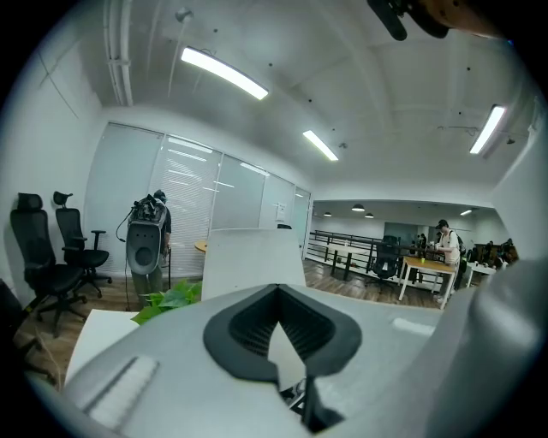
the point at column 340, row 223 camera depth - 454.6 cm
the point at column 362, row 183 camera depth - 296.9 cm
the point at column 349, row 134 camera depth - 255.9 cm
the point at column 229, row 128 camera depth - 216.2 cm
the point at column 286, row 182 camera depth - 326.1 cm
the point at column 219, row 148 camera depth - 209.3 cm
